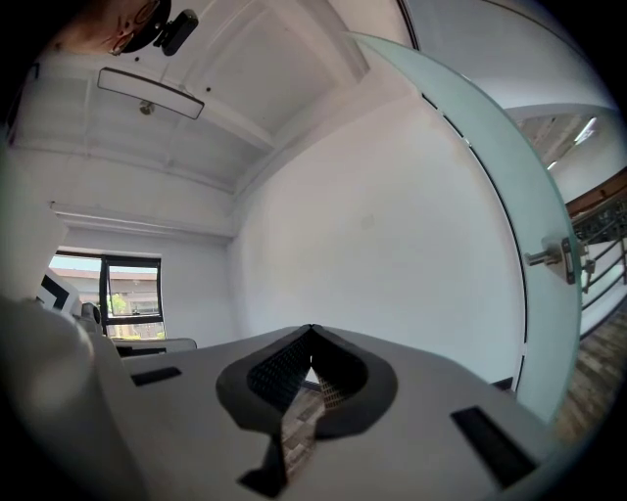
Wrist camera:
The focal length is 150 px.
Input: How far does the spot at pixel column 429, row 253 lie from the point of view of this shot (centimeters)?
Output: 77.9 centimetres
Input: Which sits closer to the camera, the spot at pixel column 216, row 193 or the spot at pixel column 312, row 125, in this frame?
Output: the spot at pixel column 312, row 125
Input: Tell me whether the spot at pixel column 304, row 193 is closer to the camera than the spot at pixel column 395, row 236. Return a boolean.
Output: false
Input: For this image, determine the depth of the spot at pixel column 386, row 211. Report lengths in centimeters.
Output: 94.6 centimetres
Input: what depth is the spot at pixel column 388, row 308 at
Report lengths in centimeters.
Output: 89.9 centimetres
